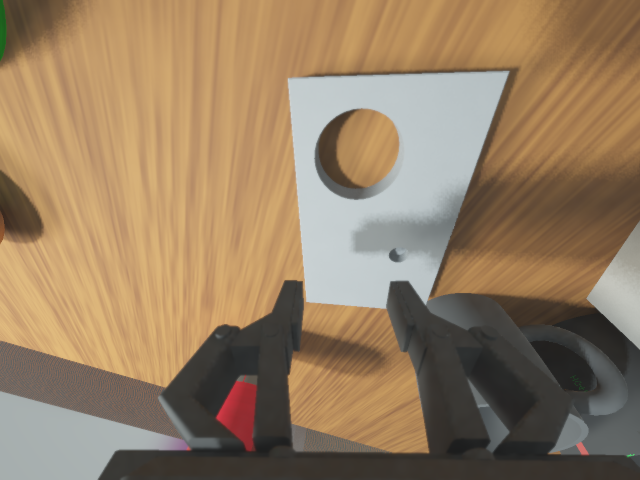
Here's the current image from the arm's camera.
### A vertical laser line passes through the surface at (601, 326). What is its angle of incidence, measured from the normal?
75°.

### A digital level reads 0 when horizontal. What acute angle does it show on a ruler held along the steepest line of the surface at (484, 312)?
85°.

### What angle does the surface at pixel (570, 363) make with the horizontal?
81°.

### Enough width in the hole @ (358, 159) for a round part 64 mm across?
Nope.

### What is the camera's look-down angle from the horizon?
55°.

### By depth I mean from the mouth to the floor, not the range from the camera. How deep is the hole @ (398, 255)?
7 mm.

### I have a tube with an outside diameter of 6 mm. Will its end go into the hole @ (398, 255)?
Yep.

